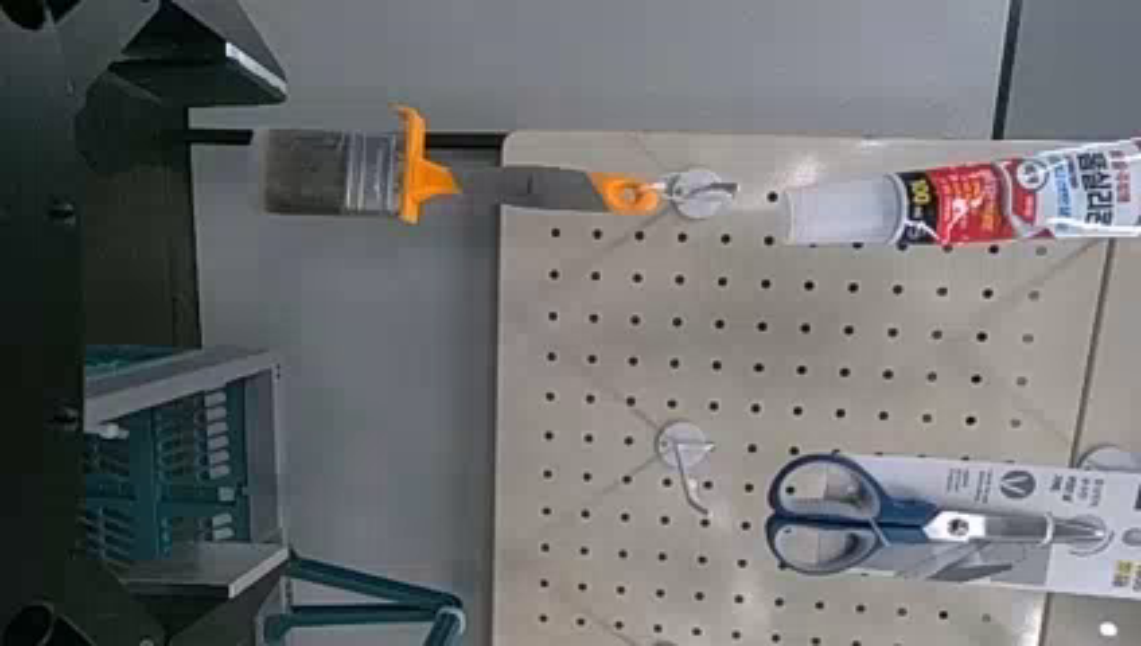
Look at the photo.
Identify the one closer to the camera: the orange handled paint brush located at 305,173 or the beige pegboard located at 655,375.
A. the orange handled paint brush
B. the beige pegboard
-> A. the orange handled paint brush
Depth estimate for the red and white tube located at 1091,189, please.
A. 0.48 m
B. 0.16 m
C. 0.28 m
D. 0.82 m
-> C. 0.28 m
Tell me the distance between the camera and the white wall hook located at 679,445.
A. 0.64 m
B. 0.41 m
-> B. 0.41 m
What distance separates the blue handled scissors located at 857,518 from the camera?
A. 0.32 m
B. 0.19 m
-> A. 0.32 m
